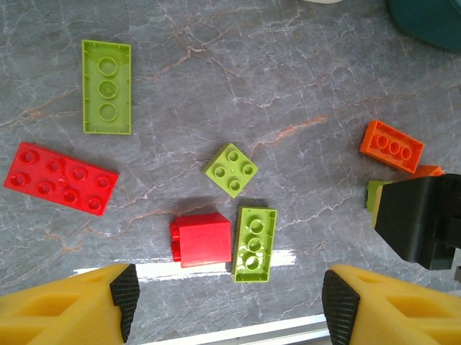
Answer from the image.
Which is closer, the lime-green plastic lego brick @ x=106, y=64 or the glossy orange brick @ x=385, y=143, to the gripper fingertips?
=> lime-green plastic lego brick
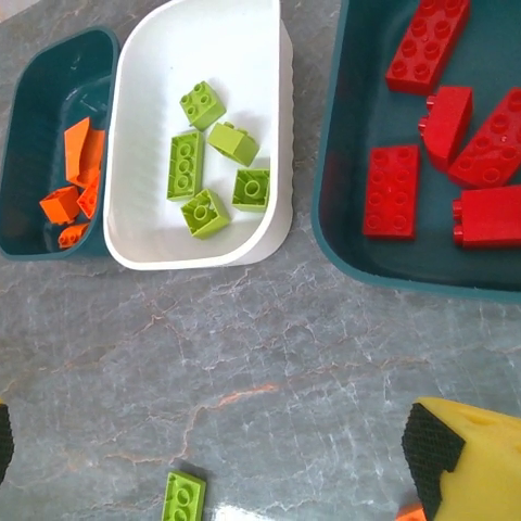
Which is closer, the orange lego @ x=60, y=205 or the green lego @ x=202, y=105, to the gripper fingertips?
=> green lego
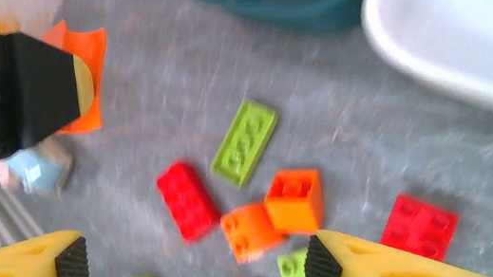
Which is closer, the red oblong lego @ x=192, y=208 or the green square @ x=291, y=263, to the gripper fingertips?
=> green square
